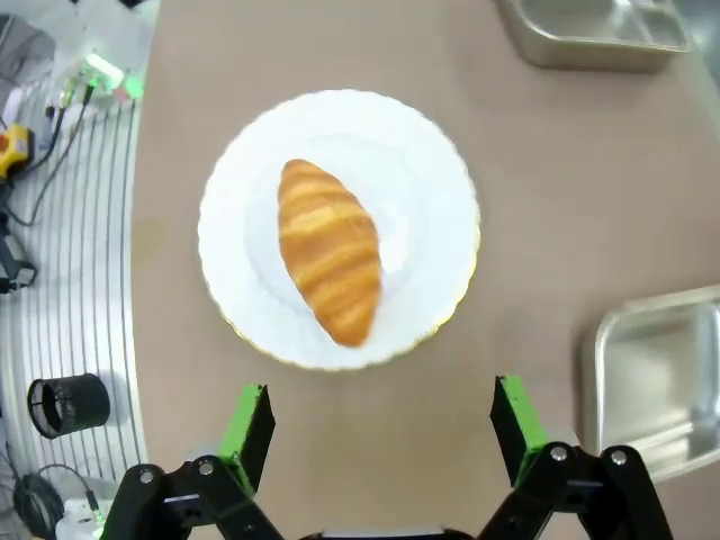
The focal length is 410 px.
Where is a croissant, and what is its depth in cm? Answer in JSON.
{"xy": [329, 264], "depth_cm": 27.0}
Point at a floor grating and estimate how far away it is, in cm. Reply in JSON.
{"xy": [56, 259], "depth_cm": 53.1}
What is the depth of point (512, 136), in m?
0.307
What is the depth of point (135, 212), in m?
0.352
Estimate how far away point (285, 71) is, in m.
0.344
